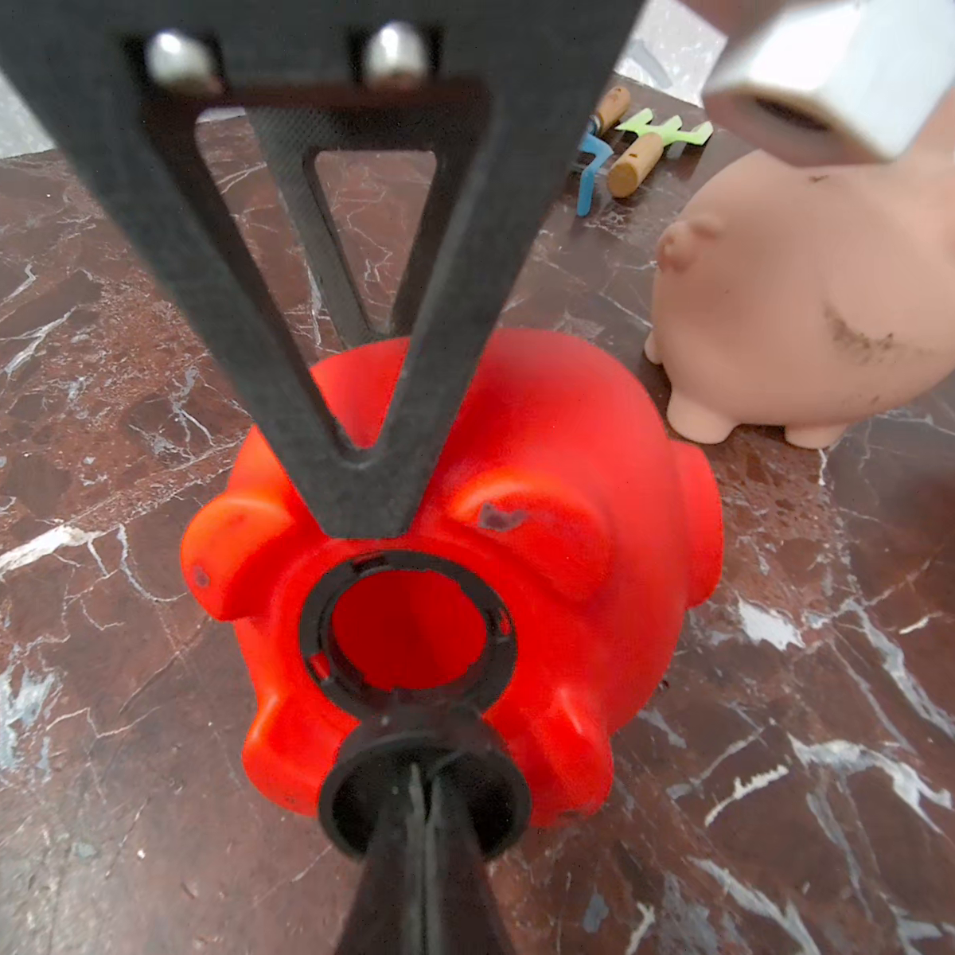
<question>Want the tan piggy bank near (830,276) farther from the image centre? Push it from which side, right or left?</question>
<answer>left</answer>
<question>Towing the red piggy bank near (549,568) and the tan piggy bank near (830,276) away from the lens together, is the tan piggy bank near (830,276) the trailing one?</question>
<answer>no</answer>
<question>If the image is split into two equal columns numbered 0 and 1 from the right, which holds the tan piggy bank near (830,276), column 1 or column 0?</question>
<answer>column 0</answer>
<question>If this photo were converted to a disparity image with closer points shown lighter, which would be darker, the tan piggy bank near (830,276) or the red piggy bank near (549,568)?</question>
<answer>the tan piggy bank</answer>
